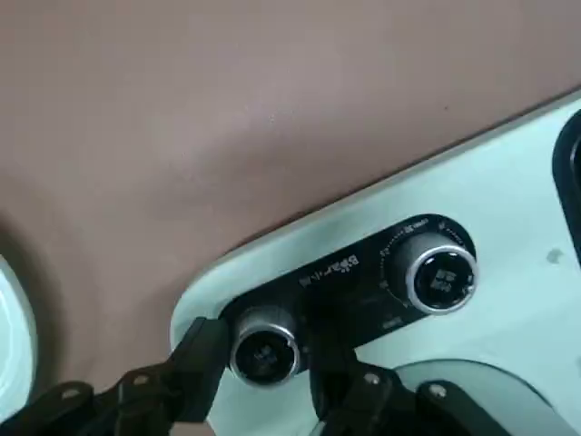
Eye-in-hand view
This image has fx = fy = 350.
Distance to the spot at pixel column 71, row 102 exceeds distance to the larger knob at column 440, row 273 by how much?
5.9 cm
